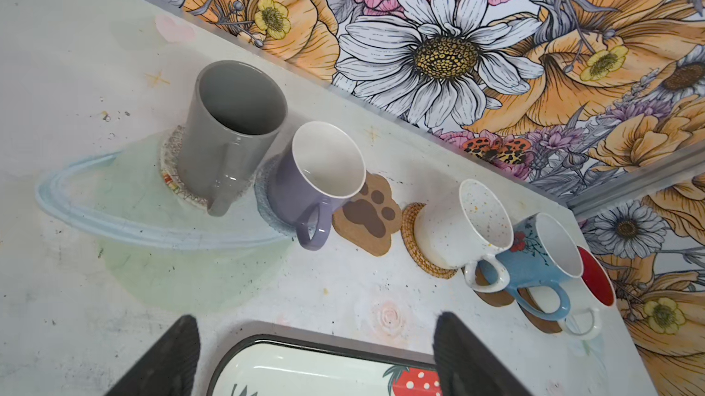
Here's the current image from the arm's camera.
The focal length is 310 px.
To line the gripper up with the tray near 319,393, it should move 0.003 metres right and 0.224 metres down.
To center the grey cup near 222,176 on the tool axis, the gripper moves 0.074 metres left and 0.038 metres down.
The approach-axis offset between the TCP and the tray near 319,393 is 0.104 metres.
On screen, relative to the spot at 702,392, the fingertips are higher.
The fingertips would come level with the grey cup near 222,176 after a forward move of 0.155 metres.
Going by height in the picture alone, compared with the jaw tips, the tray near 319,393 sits lower.
